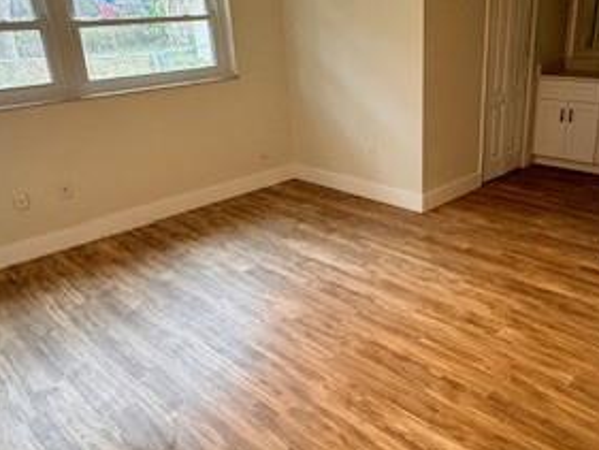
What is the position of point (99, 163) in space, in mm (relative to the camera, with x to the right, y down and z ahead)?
(-1438, -458, 4185)

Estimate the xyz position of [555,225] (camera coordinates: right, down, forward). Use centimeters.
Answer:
(193, 0, 389)

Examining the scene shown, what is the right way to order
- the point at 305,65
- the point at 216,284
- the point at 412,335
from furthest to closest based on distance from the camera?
1. the point at 305,65
2. the point at 216,284
3. the point at 412,335

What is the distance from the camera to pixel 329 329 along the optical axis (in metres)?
2.89

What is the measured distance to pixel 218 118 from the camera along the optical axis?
4.73 m

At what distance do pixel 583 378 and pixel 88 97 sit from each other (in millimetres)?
3593

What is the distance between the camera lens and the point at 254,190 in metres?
5.10

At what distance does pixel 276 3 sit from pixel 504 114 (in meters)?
2.26

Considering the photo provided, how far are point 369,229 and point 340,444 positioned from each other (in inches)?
83.9

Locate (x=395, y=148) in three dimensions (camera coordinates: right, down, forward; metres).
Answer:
(0.80, -0.62, 4.32)

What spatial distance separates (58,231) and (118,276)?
2.52 feet

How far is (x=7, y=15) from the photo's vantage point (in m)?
3.67

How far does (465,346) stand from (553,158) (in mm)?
3227

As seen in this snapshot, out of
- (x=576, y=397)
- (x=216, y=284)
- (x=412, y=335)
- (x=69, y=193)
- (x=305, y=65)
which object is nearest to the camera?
(x=576, y=397)

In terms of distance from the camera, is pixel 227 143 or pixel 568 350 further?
pixel 227 143

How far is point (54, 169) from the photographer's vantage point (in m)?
4.01

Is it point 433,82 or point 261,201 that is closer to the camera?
point 433,82

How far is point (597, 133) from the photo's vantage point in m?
4.68

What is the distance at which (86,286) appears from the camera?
355cm

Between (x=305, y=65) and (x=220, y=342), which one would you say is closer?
(x=220, y=342)

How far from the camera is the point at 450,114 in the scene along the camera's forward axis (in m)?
4.25

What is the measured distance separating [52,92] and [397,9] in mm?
2478

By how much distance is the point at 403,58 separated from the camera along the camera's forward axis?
13.1ft
